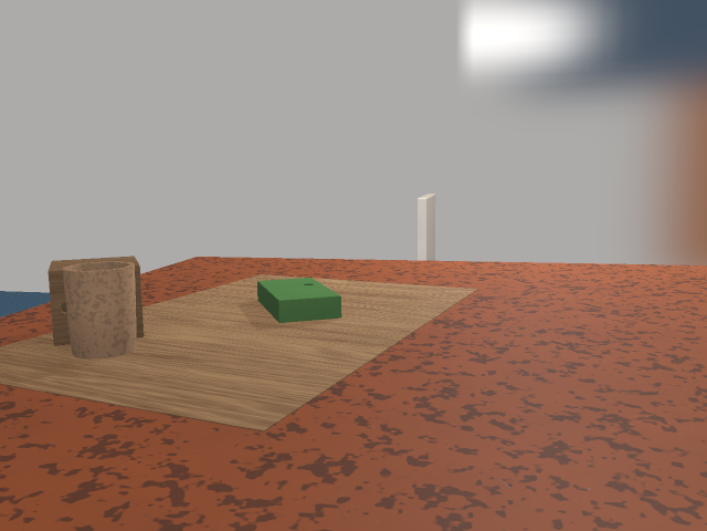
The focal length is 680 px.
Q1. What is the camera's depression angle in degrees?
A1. 8 degrees

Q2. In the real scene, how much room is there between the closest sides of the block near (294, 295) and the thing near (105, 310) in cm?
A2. 12 centimetres

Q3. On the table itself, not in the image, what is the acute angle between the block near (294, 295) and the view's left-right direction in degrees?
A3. 72 degrees

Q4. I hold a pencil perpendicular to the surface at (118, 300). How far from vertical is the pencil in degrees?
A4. 88 degrees

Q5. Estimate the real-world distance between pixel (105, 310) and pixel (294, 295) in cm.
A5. 17 centimetres

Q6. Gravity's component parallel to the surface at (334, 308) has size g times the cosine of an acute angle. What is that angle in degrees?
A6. 0 degrees

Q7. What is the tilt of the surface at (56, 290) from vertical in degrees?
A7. 0 degrees

